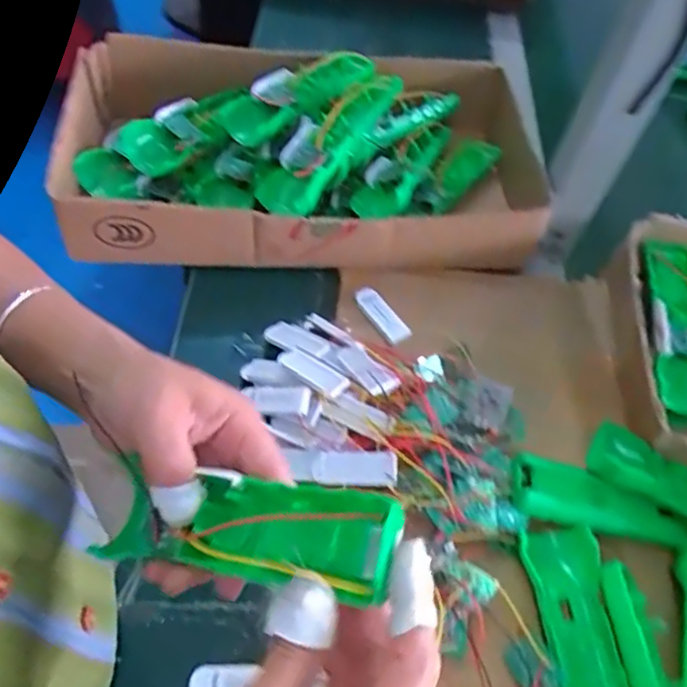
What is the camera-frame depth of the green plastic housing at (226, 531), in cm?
27.7
